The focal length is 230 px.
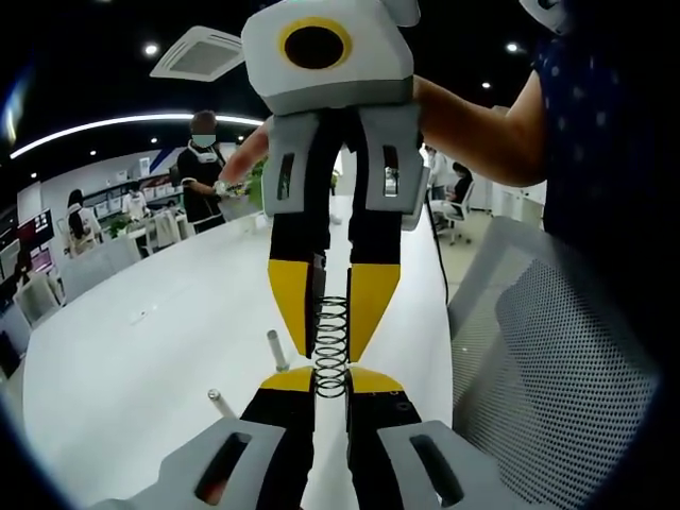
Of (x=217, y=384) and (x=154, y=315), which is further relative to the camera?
(x=154, y=315)

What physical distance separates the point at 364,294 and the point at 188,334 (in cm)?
35.7

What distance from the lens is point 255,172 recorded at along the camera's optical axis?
77.7cm

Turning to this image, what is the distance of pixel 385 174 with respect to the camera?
9.3 centimetres

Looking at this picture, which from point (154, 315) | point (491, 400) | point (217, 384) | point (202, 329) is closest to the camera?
point (491, 400)

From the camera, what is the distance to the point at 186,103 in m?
2.574

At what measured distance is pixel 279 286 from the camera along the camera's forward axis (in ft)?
0.324

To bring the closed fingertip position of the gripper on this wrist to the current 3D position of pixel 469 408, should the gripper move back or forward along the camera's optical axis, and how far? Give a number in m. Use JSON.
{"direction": "forward", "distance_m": 0.058}

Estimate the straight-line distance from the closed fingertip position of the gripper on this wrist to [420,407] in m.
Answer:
0.132

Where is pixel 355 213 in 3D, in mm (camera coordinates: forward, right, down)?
(96, 8, -22)

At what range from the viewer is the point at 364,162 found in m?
0.097

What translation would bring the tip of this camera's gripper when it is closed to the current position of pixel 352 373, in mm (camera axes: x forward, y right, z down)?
(-16, 4, -5)

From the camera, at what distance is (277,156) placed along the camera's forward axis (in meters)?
0.105

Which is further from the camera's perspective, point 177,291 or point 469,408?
point 177,291

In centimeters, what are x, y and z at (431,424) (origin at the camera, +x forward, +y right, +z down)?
(5.2, 3.0, 5.0)

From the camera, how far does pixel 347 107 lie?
0.325 feet

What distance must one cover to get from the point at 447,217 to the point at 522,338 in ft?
10.994

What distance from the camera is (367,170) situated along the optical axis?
3.76 inches

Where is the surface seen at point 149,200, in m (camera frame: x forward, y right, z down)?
(3.135, -3.677, -1.232)

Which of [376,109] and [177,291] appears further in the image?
[177,291]

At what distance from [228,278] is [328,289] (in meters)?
0.264

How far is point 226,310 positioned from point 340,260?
29.2 cm

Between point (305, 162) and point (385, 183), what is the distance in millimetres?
40

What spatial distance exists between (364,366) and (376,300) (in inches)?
7.37

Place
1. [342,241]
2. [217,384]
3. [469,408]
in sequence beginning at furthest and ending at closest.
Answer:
1. [342,241]
2. [217,384]
3. [469,408]

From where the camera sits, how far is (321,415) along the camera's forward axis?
0.602 ft

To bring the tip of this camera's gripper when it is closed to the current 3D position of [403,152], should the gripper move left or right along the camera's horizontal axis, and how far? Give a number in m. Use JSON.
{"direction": "right", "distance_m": 0.027}
